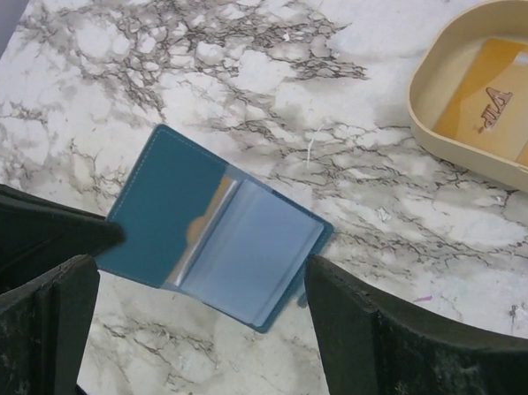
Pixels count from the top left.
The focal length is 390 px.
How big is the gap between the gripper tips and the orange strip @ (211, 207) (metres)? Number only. 0.103
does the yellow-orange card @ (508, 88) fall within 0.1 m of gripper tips No
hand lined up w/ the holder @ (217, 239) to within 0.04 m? No
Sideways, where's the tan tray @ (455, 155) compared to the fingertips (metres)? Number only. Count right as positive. 0.165
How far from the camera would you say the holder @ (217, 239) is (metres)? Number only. 0.257
